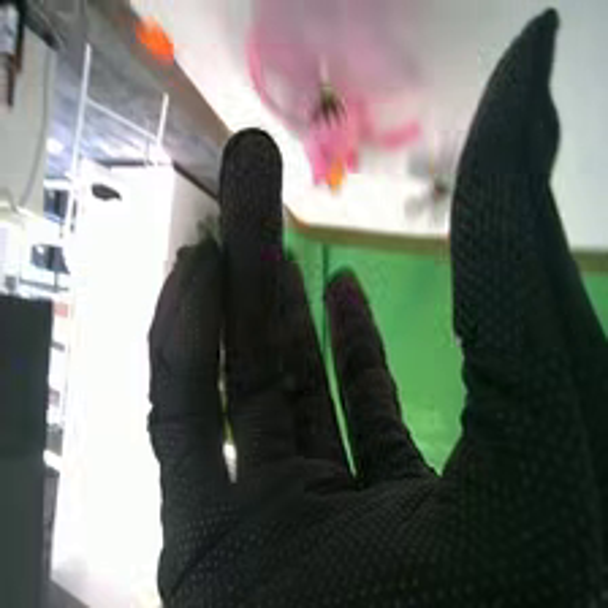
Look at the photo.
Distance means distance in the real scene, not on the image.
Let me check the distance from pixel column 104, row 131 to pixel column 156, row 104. about 0.69 metres
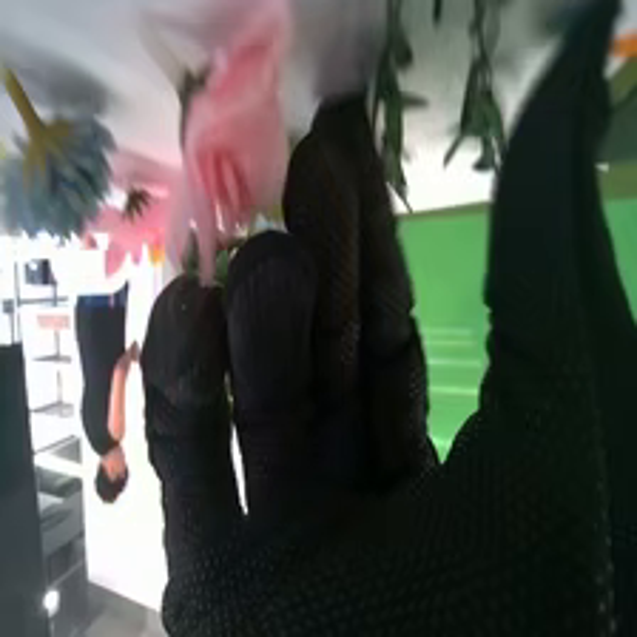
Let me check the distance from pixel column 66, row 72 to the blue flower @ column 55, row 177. about 0.02 metres
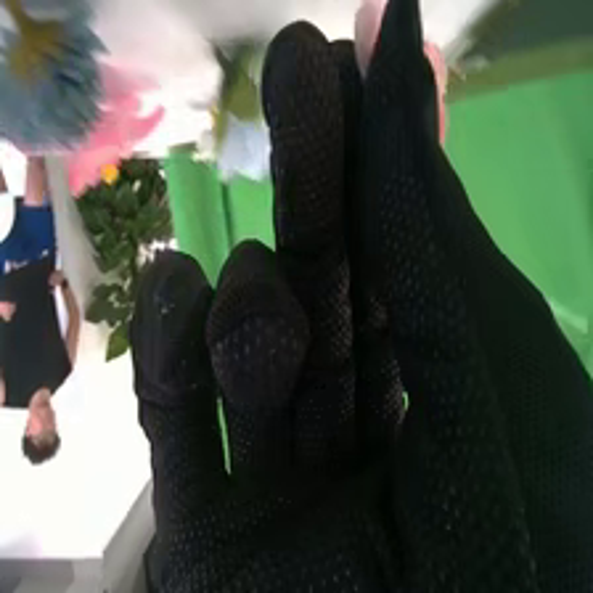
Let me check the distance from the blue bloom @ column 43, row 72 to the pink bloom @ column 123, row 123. about 0.09 metres
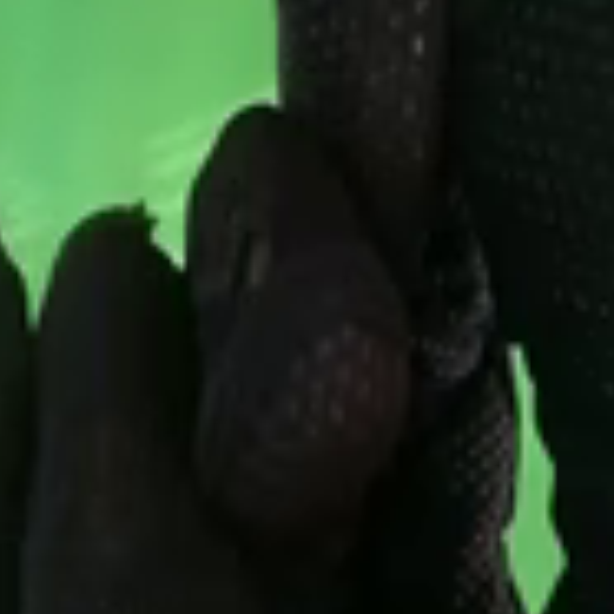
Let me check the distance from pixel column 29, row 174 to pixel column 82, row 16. about 0.17 metres
